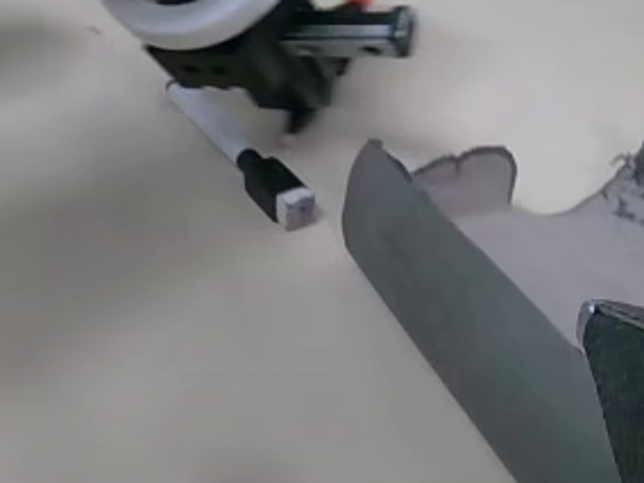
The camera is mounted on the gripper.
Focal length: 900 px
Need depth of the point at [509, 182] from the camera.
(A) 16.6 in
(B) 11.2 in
B
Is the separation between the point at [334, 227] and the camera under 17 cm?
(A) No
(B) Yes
A
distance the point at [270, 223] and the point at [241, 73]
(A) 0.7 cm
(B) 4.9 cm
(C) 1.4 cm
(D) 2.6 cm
B
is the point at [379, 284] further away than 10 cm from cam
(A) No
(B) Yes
B
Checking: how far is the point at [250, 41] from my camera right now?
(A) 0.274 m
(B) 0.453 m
A
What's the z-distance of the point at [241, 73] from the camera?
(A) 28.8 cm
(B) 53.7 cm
A
